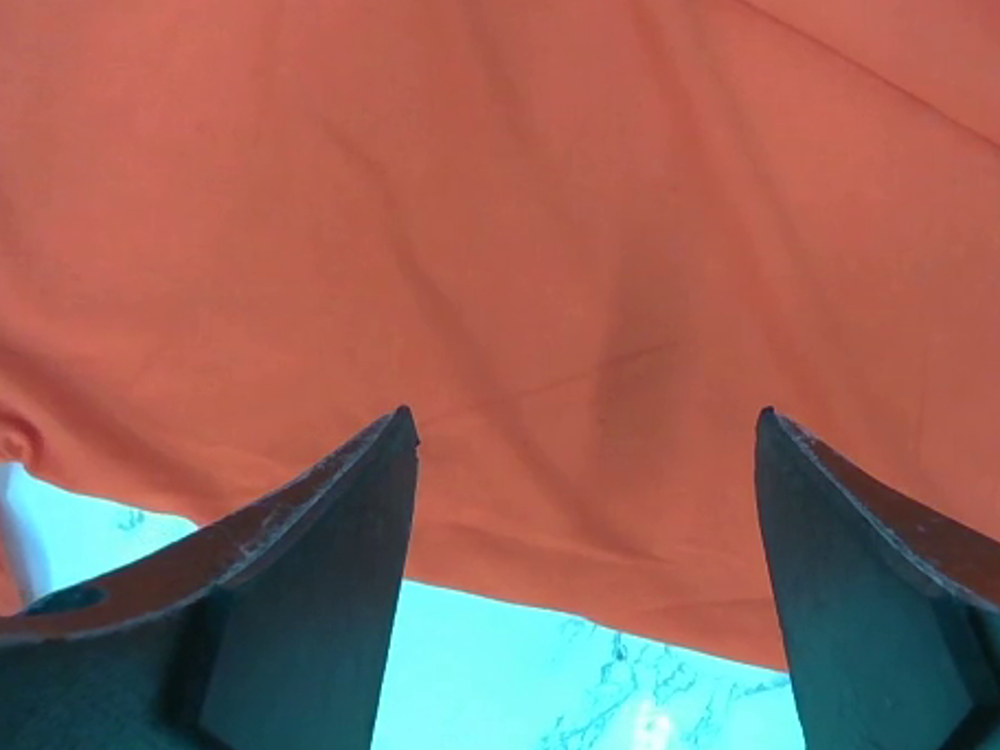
the orange cloth at (591, 126) along-axis offset from the gripper tips (mm): 142
